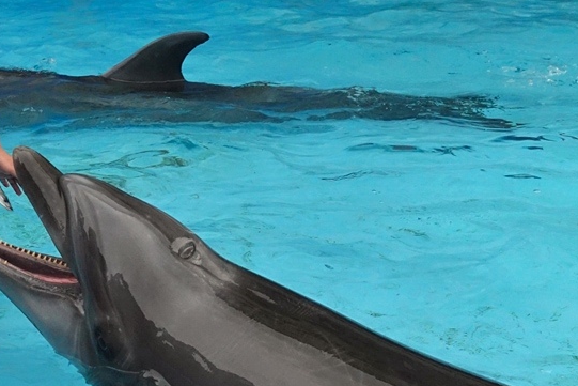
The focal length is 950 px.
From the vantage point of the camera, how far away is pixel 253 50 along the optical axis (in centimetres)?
896

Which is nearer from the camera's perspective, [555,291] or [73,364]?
[73,364]

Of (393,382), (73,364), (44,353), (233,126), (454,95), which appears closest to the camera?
(393,382)

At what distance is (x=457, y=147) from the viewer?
18.9 ft

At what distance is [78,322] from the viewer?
2.51 m

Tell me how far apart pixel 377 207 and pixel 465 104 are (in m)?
2.02

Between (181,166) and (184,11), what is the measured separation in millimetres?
6087

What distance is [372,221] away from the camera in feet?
15.4

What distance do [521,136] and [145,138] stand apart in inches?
91.2

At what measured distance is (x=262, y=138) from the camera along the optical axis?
5874 mm

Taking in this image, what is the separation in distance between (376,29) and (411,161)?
4.54 m

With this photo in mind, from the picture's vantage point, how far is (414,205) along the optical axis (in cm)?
489

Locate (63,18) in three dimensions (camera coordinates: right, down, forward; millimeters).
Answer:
(-2565, -1985, 10535)

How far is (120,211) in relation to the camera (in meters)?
2.51

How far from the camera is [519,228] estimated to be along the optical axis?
4.65m

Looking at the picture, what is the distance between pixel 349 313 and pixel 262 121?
2.54 metres

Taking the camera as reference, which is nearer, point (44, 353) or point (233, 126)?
point (44, 353)

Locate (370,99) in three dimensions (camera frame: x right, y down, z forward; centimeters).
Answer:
(55, -64, 653)

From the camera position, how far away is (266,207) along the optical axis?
4836 millimetres

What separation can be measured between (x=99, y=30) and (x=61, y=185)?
25.6ft

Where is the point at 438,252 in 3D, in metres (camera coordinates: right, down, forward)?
(0.66, 0.27, 4.37)

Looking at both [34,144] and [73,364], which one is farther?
[34,144]

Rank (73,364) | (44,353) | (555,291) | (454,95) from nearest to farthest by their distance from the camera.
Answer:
(73,364) → (44,353) → (555,291) → (454,95)
